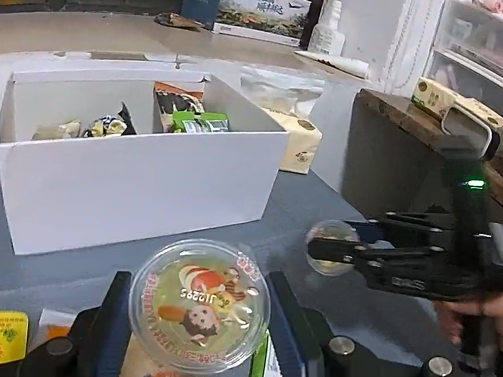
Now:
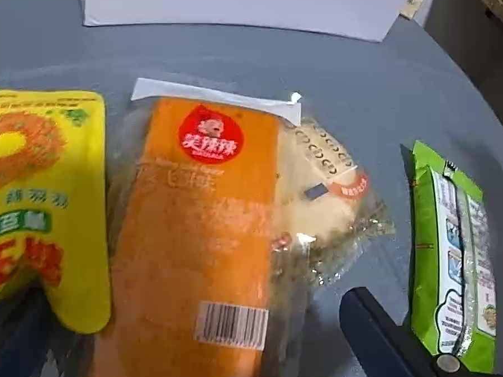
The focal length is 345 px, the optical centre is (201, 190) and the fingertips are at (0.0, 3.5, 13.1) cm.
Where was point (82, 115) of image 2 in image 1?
[13, 333]
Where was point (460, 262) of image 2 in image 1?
out of view
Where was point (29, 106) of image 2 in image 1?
out of view
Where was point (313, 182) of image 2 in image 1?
[143, 374]
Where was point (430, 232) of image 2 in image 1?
out of view
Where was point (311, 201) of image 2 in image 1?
out of view
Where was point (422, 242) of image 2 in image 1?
out of view
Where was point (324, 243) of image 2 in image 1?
out of view
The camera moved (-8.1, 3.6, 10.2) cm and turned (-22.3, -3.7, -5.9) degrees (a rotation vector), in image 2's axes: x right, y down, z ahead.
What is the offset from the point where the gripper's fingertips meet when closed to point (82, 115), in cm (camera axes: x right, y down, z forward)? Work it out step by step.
Match in image 1: (13, 333)
Lens distortion: too large to triangulate
Depth by eye ≈ 14.6 cm
Right of the camera ≈ -5.3 cm
Down from the camera ≈ -3.4 cm
Offset = (right, down, depth) - fingertips = (-5.3, -3.4, 14.6) - (0.0, 3.5, 13.1) = (-5.3, -6.9, 1.5) cm
Between the fingers? no
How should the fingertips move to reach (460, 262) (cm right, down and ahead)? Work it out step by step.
Match in image 1: out of view, so can't triangulate
Depth by eye ≈ 14.5 cm
Right of the camera ≈ 14.1 cm
Down from the camera ≈ 3.9 cm
Offset = (right, down, depth) - fingertips = (14.1, 3.9, 14.5) - (0.0, 3.5, 13.1) = (14.1, 0.4, 1.4) cm
Between the fingers? no
